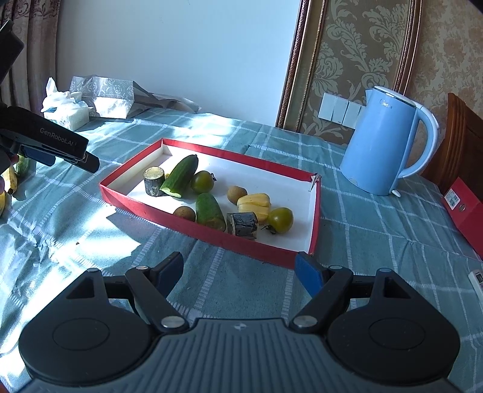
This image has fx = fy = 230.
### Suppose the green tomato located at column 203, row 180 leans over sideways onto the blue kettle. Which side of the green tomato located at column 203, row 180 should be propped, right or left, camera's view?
right

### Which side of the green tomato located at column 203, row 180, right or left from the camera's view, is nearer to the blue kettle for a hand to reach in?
right

